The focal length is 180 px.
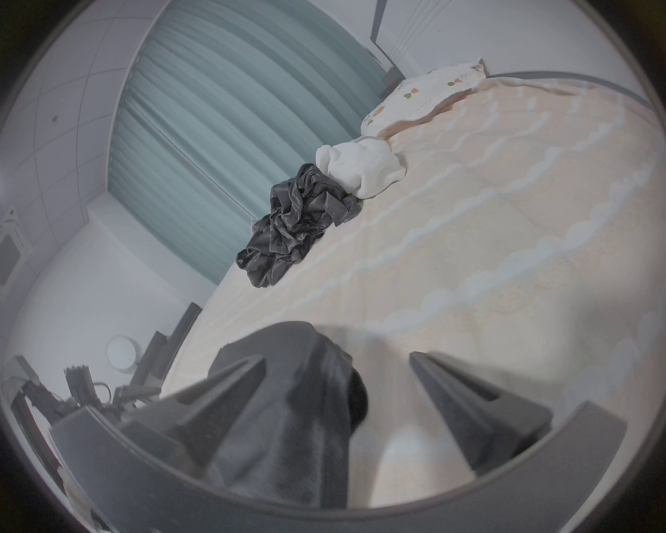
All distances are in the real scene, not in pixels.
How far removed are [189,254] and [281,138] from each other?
2.099 meters

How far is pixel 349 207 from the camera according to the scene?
0.297 meters

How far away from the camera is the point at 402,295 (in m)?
0.133

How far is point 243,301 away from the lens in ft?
1.541

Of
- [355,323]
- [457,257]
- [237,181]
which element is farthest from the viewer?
[237,181]

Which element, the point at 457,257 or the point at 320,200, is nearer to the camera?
the point at 457,257

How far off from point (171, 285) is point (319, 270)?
2915mm

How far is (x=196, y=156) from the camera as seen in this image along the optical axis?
1.284m

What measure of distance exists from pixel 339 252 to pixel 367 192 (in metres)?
0.119

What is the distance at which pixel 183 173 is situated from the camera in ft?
4.570

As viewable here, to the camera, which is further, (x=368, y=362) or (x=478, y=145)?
(x=478, y=145)

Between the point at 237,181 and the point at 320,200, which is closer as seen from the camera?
the point at 320,200

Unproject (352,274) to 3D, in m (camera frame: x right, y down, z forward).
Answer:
(0.022, 0.008, 0.197)

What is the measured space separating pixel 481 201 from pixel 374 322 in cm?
14.0

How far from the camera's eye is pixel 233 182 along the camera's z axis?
1.471 meters

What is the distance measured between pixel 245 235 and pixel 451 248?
2083 mm

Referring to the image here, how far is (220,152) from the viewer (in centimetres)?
127.5

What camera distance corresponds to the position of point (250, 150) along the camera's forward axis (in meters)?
1.270

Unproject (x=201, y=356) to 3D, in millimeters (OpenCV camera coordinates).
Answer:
(-437, 297, 477)

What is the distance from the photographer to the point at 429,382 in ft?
0.236

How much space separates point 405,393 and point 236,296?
627 mm

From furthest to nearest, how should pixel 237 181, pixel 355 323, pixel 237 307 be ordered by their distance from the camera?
pixel 237 181, pixel 237 307, pixel 355 323

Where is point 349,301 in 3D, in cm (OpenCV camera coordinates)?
(1.7, 3.4, 17.2)
